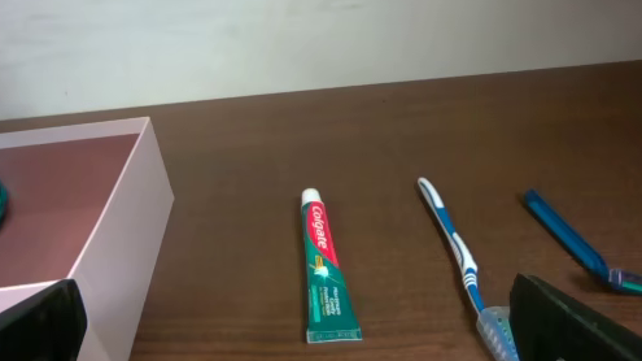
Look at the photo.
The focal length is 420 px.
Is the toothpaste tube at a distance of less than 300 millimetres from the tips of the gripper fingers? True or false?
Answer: true
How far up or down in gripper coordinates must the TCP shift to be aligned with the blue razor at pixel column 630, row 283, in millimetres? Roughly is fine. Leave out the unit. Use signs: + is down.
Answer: +121
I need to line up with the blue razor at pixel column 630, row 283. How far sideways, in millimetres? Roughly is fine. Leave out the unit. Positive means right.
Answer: +223
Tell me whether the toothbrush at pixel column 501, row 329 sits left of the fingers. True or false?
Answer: false
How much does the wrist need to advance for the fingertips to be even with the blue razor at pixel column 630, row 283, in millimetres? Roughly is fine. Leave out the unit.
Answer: 139
